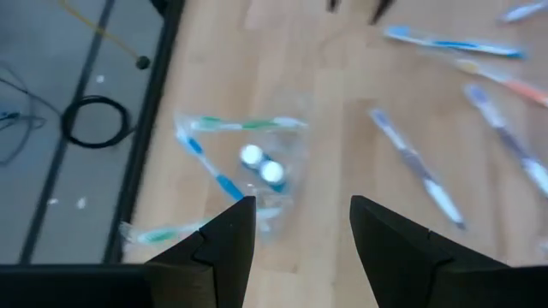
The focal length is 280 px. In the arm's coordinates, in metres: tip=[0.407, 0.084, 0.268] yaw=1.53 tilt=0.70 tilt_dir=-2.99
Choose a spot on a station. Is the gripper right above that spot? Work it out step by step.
Station: pixel (256, 167)
Where the gripper would land: (318, 239)
Error right in the picture ≈ -0.061 m
Error up in the picture ≈ 0.073 m
Picture right, in the arm's axes = (cos(yaw), sin(yaw)) = (cos(1.53), sin(1.53)) = (0.041, 0.999)
Picture up, in the arm's axes = (-sin(yaw), cos(yaw)) = (-0.999, 0.041)
Move = error right × picture right + error up × picture up = -0.061 × (0.041, 0.999) + 0.073 × (-0.999, 0.041) = (-0.075, -0.058) m
Goal = tip + move = (0.407, 0.084) + (-0.075, -0.058) = (0.332, 0.026) m
Length of the move = √((-0.075)² + (-0.058)²) = 0.095 m
Lined up (within 0.02 m)? 0.095 ≥ 0.02, so no
